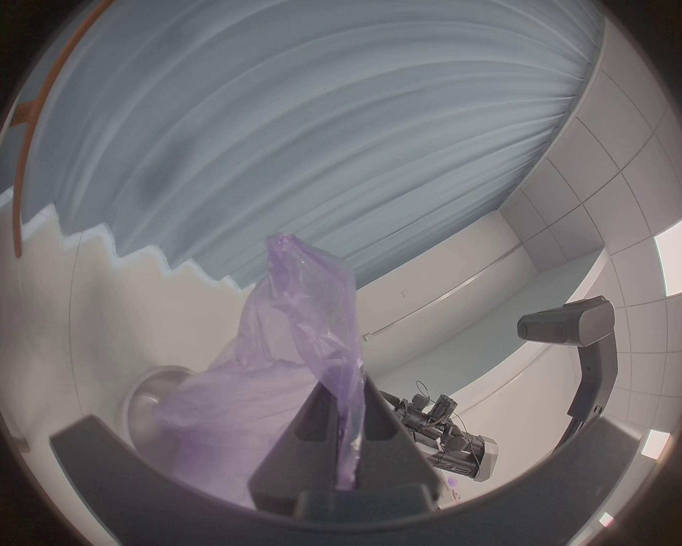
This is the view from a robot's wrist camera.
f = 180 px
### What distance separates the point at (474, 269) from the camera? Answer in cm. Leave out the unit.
200.7

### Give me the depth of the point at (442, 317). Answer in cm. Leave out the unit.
203.8

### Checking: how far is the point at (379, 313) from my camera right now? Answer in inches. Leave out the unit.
87.9

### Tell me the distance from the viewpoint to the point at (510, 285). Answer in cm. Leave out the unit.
184.0

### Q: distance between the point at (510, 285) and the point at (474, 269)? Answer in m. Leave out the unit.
0.570

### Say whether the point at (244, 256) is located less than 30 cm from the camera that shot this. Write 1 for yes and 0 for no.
0

